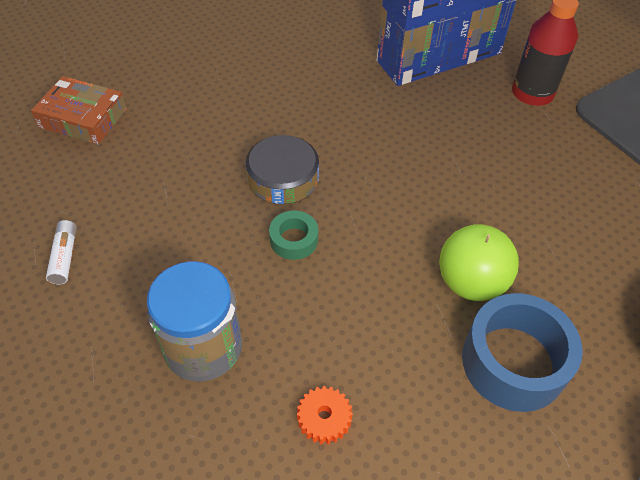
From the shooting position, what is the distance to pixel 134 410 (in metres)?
0.598

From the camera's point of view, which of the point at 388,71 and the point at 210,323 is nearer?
the point at 210,323

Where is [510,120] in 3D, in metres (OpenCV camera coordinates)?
(0.248, -0.155, 0.836)

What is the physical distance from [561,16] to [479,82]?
0.145 m

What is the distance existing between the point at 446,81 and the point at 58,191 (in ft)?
1.711

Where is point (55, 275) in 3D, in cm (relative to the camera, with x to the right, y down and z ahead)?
(-27.3, 3.7, 66.4)

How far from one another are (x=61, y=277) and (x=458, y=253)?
16.03 inches

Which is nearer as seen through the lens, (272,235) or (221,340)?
(221,340)

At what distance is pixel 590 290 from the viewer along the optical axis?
683 millimetres

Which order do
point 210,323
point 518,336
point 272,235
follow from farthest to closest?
point 272,235 → point 518,336 → point 210,323

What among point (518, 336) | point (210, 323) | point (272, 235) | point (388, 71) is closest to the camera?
point (210, 323)

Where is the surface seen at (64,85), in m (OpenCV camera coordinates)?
(-0.326, -0.197, 0.820)

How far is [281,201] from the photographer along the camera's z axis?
0.738m

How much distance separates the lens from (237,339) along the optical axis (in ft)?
1.979

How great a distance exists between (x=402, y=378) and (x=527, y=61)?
449mm

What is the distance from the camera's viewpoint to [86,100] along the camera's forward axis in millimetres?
804

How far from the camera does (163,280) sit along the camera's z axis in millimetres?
564

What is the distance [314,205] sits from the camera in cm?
74.7

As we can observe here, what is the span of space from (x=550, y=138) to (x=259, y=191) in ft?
1.242

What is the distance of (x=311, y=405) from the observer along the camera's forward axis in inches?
23.19

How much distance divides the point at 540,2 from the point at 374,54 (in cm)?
29.4

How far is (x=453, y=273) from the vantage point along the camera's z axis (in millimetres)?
636
